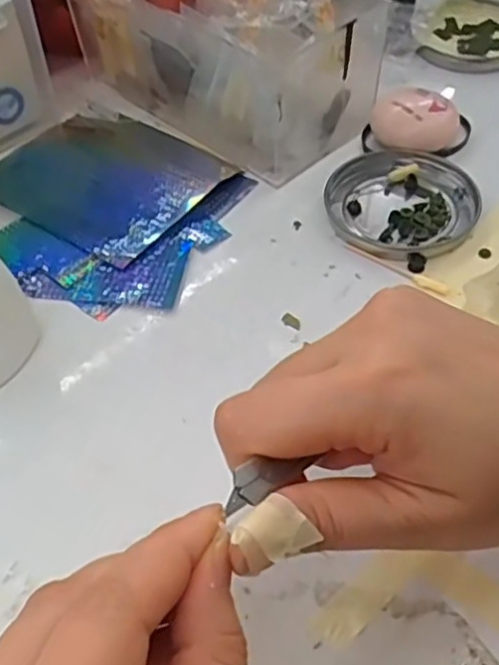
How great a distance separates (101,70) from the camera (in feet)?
1.52

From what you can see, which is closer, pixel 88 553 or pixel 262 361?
pixel 88 553

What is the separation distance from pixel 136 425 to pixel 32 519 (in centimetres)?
5.7

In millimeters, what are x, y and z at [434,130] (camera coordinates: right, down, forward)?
(104, -112, 392)

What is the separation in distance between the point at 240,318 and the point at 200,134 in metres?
0.14

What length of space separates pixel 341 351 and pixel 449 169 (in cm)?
23.0

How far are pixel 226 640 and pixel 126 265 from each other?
8.97 inches

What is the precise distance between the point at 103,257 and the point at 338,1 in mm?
193

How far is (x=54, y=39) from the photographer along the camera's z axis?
46.4 centimetres

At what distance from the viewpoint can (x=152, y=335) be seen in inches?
12.72

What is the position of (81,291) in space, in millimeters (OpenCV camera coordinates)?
(-82, -19, 342)

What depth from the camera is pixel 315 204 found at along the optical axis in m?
0.37

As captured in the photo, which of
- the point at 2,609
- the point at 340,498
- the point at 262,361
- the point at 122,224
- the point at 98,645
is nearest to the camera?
the point at 98,645

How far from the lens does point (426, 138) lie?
390 mm

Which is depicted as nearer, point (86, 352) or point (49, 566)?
point (49, 566)

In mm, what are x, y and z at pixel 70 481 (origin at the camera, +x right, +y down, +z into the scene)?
(-73, 61, 278)

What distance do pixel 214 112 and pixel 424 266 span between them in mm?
148

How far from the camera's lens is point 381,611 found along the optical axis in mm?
234

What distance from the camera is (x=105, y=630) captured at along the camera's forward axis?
137 millimetres

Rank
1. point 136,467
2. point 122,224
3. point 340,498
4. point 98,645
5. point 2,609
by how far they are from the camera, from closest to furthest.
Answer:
point 98,645 → point 340,498 → point 2,609 → point 136,467 → point 122,224

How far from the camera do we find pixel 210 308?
1.084ft

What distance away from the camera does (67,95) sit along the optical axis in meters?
0.46
